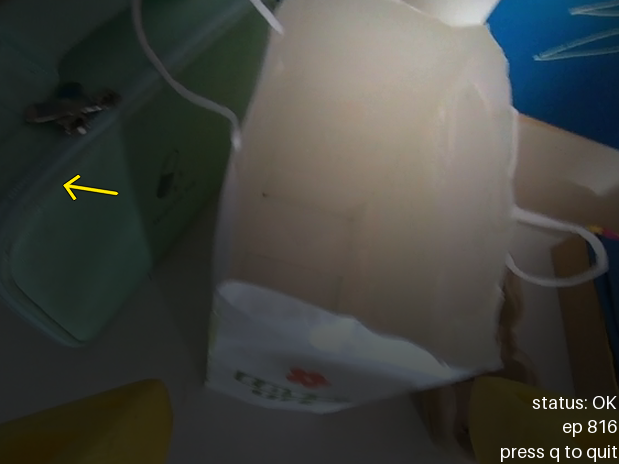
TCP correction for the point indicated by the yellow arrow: 118 millimeters to the left / 8 millimeters up.
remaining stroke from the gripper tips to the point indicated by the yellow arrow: 122 millimeters.
